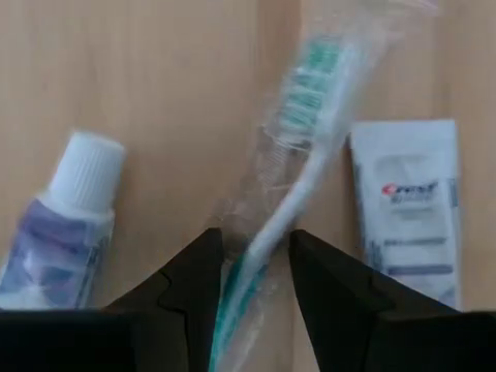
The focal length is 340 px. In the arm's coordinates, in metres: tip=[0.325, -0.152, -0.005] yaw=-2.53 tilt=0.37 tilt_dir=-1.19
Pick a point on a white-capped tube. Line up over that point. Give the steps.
White-capped tube: pixel (62, 233)
Spot straight below the gripper: (256, 247)
Gap right in the image ≈ -0.054 m
Gap up in the image ≈ 0.008 m
Image right, in the arm's axes = (cos(yaw), sin(yaw)) = (cos(-2.53), sin(-2.53)) = (-0.819, -0.574)
Image up, in the arm's axes = (-sin(yaw), cos(yaw)) = (0.574, -0.819)
Move = gap right × image right + gap up × image up = -0.054 × (-0.819, -0.574) + 0.008 × (0.574, -0.819) = (0.049, 0.024) m
New position = tip + move = (0.325, -0.152) + (0.049, 0.024) = (0.374, -0.128) m
Length of the move = √(0.049² + 0.024²) = 0.055 m
Already lined up (within 0.02 m)? 0.055 ≥ 0.02, so no
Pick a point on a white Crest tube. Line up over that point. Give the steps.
White Crest tube: pixel (408, 211)
Spot straight below the gripper: (256, 247)
Gap right in the image ≈ 0.047 m
Gap up in the image ≈ 0.012 m
Image right, in the arm's axes = (cos(yaw), sin(yaw)) = (cos(-2.53), sin(-2.53)) = (-0.819, -0.574)
Image up, in the arm's axes = (-sin(yaw), cos(yaw)) = (0.574, -0.819)
Move = gap right × image right + gap up × image up = 0.047 × (-0.819, -0.574) + 0.012 × (0.574, -0.819) = (-0.032, -0.037) m
New position = tip + move = (0.325, -0.152) + (-0.032, -0.037) = (0.293, -0.189) m
Length of the move = √((-0.032)² + (-0.037)²) = 0.049 m
Already lined up (within 0.02 m)? 0.049 ≥ 0.02, so no
